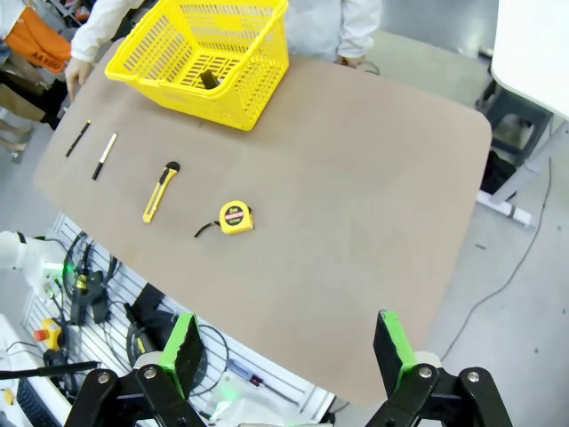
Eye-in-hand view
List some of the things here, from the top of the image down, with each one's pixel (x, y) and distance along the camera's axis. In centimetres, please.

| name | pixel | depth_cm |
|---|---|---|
| yellow plastic basket | [220, 61] | 72.7 |
| gray plastic stool | [495, 102] | 111.2 |
| yellow utility knife | [172, 168] | 67.1 |
| yellow tape measure | [236, 216] | 58.9 |
| screwdriver | [236, 366] | 67.5 |

